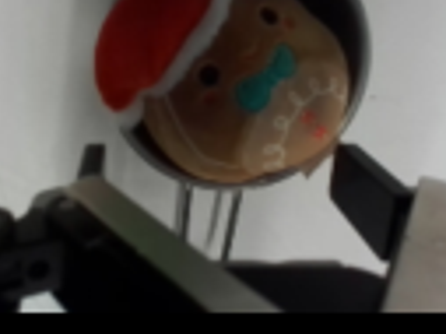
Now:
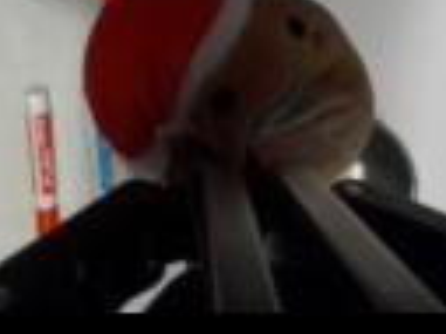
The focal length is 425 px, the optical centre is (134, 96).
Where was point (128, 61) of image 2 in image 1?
moved
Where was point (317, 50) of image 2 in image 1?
moved
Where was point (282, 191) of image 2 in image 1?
on the gripper
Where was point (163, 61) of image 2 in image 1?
moved
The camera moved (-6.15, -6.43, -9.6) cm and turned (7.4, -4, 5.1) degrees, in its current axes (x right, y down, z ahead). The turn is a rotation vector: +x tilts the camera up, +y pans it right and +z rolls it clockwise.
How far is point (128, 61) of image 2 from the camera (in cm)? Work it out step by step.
Match in image 1: it moved, so can't triangulate
Estimated depth ≈ 13.3 cm
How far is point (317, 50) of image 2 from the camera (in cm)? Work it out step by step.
Match in image 1: it moved, so can't triangulate
Estimated depth ≈ 12.7 cm
